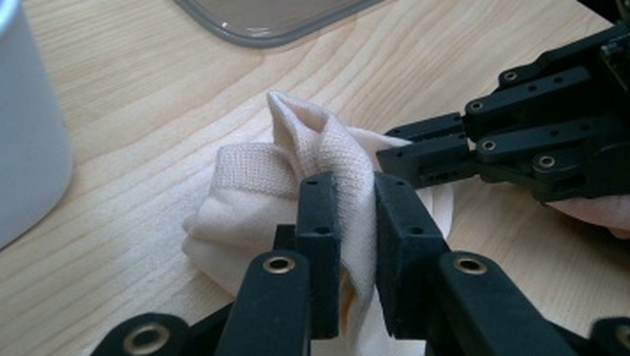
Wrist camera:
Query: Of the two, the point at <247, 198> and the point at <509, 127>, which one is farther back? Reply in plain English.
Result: the point at <509, 127>
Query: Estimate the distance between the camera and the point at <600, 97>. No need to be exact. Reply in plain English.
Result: Approximately 16 centimeters.
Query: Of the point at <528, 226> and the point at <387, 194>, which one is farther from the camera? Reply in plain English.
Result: That would be the point at <528, 226>.
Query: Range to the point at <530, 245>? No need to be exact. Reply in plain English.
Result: Its depth is about 19 centimeters.
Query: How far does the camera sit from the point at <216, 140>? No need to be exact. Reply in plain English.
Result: I'd say 18 centimeters.
